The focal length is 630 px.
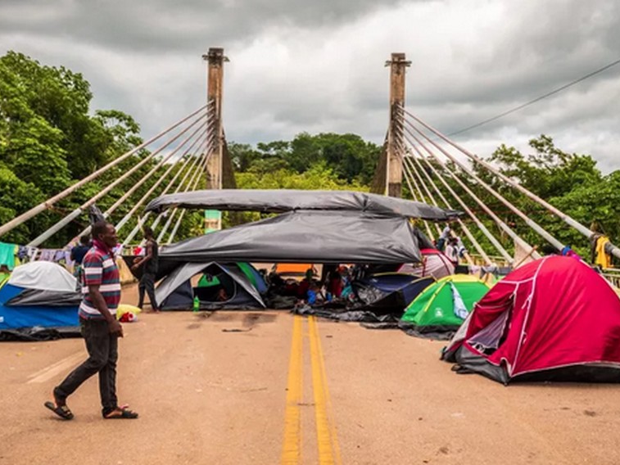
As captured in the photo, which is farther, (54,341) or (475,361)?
(54,341)

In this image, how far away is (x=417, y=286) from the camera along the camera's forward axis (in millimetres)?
13254

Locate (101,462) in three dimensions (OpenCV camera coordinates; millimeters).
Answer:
(-1398, 1550, 4260)

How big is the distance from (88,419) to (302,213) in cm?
1062

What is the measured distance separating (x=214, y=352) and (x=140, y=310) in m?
4.93

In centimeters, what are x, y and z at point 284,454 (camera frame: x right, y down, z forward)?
(-18, 157, 447)

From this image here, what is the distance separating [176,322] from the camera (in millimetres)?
11656

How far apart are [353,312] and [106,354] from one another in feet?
26.1

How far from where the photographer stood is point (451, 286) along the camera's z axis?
35.1 ft

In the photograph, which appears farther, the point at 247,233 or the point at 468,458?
the point at 247,233

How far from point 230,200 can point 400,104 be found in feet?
51.9

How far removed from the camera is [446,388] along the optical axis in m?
6.67

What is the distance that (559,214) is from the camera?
14.1m

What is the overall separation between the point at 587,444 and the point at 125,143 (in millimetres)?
37108

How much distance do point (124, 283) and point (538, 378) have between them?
15.7 metres

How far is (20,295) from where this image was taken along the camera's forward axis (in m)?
9.53

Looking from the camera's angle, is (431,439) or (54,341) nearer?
(431,439)

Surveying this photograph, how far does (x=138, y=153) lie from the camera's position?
131ft

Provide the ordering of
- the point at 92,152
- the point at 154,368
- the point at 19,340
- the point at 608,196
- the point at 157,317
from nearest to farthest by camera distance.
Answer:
the point at 154,368 → the point at 19,340 → the point at 157,317 → the point at 608,196 → the point at 92,152

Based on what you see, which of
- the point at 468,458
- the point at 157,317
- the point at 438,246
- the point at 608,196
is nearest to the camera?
the point at 468,458

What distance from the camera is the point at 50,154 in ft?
95.6

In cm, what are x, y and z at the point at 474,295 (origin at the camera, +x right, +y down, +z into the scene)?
(279, 107, 1065)

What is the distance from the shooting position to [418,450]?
4.58 meters
